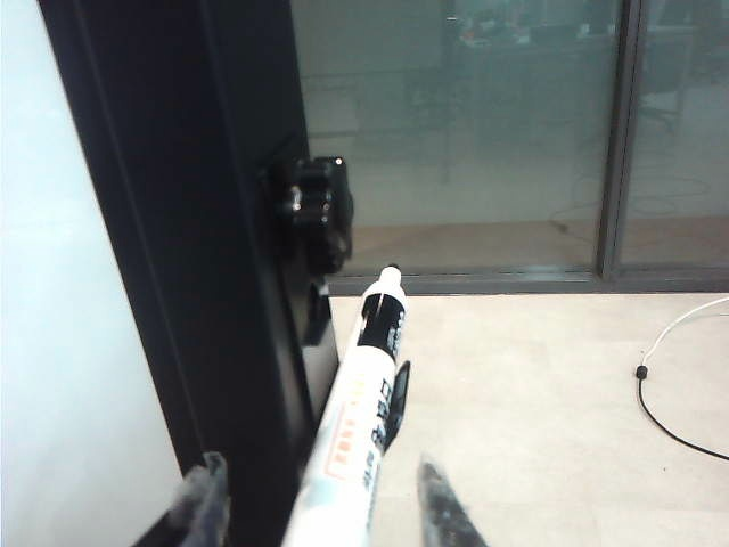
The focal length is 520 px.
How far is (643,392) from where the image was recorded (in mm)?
1324

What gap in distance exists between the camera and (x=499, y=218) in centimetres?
173.4

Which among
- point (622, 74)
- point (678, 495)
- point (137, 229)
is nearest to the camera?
point (137, 229)

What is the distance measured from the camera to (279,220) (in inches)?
3.75

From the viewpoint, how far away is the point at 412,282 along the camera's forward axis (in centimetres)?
185.3

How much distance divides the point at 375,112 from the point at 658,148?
865 millimetres

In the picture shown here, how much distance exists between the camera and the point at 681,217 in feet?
5.432

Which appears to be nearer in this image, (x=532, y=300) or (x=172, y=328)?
(x=172, y=328)

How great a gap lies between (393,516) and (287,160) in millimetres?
1070

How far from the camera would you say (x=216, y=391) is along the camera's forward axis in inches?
4.09

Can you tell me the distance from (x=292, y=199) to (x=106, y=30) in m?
0.038

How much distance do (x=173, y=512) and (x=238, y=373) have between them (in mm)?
27

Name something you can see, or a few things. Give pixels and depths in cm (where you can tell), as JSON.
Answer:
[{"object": "whiteboard", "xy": [57, 285]}, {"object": "black knobbed fitting", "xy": [314, 210], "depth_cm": 9.5}]

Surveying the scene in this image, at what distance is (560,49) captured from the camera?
148.5 centimetres

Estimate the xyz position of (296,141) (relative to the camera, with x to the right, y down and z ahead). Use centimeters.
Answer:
(-1.6, -2.8, 11.1)

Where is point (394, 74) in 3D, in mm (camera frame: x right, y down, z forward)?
(71, -595, 1568)

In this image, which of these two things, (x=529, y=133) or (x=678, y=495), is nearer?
(x=678, y=495)

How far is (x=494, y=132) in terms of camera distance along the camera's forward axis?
1.610 meters
